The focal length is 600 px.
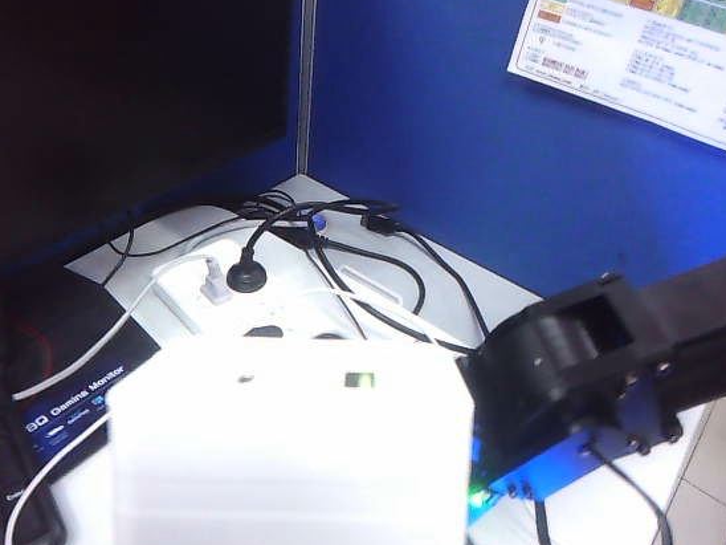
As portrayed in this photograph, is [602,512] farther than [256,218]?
No

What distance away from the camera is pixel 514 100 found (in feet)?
2.113

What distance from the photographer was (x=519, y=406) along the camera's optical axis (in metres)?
0.265

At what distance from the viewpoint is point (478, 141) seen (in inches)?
27.42

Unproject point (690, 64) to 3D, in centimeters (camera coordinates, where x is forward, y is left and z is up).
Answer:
(52.9, -28.4, 18.0)

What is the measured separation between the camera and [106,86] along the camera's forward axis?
0.398m

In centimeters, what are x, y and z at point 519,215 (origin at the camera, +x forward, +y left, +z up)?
(71.0, -18.5, 6.7)

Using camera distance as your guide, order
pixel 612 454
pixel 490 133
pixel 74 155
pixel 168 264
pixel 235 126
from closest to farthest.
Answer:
pixel 612 454 < pixel 74 155 < pixel 235 126 < pixel 168 264 < pixel 490 133

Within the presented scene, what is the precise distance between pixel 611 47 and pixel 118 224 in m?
0.524

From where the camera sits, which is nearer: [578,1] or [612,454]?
[612,454]

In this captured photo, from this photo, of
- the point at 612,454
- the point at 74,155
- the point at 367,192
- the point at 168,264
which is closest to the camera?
the point at 612,454

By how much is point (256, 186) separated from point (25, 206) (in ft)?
1.485

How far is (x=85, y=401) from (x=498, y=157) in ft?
1.609

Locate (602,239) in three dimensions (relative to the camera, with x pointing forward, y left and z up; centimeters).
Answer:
(65.9, -26.1, 3.6)

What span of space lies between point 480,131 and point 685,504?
3.849ft

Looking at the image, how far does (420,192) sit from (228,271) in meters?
0.313

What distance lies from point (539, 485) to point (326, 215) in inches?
23.79

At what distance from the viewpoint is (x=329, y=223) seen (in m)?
0.818

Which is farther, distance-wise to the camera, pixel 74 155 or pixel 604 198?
pixel 604 198

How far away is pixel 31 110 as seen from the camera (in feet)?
1.194

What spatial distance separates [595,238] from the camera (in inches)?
26.15

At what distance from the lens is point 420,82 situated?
2.315 feet

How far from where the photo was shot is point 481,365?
0.297 meters
